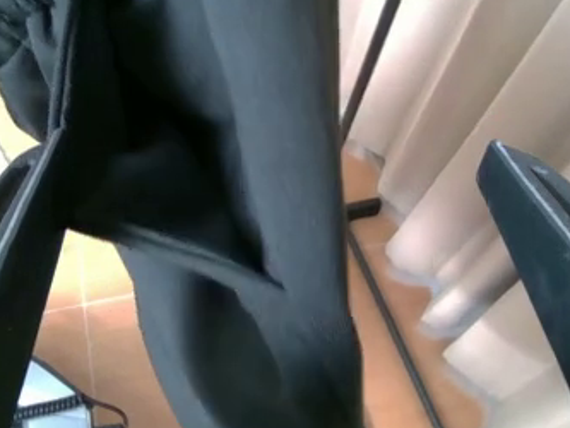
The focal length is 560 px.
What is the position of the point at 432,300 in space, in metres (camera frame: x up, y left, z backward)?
(-0.201, -0.342, -1.348)

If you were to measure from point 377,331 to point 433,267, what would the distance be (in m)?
0.20

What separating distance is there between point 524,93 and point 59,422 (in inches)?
36.04

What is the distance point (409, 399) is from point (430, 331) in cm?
17.2

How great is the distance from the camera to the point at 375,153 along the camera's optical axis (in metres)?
1.56

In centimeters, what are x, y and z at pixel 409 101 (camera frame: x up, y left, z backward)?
(26.9, -29.5, -134.1)

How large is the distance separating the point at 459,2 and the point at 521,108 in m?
0.26

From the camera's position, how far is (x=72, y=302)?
124.5 cm

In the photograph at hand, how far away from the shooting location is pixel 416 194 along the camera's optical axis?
1.38 metres

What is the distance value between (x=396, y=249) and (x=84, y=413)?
2.648ft

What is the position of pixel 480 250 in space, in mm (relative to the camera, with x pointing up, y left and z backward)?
(-72, -389, -1156)

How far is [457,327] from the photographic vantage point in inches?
49.82

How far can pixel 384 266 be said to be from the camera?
1424 millimetres

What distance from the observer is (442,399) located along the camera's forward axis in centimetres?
126.2

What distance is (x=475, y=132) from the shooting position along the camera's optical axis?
40.64 inches

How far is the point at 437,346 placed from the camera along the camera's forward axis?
1328 millimetres

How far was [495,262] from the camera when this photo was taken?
104.9 cm
